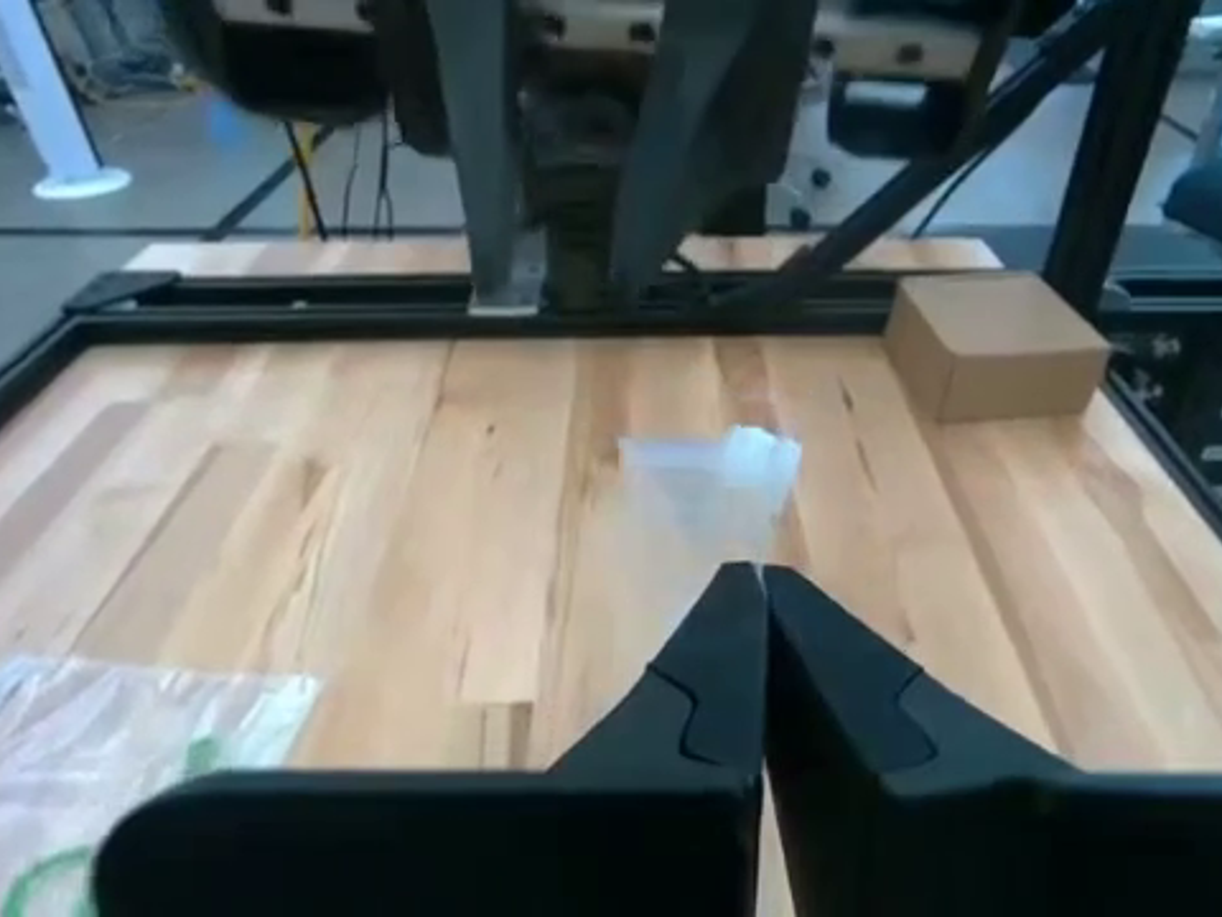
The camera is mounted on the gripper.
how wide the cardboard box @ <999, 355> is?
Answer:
~5.3 in
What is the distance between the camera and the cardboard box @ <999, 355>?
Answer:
~20.0 in
